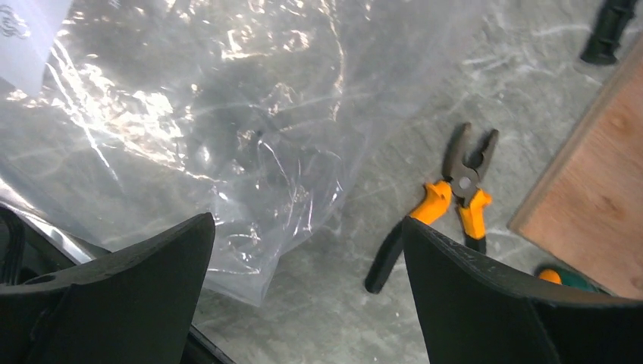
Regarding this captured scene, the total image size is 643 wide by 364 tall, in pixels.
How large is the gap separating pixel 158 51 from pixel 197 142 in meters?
0.051

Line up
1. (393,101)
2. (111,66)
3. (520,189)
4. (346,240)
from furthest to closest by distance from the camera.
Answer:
(520,189)
(346,240)
(393,101)
(111,66)

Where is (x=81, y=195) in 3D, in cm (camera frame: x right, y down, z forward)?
(-13.5, 0.6, 18.3)

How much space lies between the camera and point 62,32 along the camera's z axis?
0.527 ft

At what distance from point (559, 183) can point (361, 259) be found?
162mm

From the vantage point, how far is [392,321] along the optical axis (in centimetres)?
26.2

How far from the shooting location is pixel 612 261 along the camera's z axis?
11.24 inches

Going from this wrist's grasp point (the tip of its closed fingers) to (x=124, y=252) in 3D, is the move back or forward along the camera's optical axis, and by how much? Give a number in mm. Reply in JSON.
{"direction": "back", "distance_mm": 52}

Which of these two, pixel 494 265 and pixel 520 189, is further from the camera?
pixel 520 189

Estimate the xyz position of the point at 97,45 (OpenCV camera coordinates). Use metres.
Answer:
(-0.114, -0.071, 0.165)

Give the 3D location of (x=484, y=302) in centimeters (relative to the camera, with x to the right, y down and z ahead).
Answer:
(3.8, 2.7, 7.5)

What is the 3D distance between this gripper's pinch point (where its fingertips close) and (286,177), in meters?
0.064

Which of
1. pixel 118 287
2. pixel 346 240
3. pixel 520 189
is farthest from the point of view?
pixel 520 189

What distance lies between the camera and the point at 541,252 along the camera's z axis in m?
0.278

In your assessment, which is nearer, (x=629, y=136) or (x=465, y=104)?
(x=465, y=104)

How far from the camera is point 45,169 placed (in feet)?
0.576

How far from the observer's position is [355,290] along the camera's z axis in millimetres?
245

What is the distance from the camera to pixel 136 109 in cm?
17.8

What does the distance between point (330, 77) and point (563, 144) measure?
0.630 ft

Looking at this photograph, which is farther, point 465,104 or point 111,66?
point 465,104

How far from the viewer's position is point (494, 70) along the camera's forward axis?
8.67 inches

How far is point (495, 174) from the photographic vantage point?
245mm

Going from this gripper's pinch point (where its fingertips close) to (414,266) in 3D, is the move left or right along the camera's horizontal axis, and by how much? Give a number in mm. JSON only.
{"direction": "right", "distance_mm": 43}

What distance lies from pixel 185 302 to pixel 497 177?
8.95 inches

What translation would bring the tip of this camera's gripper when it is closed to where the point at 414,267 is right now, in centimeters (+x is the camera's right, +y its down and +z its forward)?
(4.3, 1.5, -2.0)

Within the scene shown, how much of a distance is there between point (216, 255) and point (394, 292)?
0.451 ft

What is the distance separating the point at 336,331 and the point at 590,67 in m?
0.272
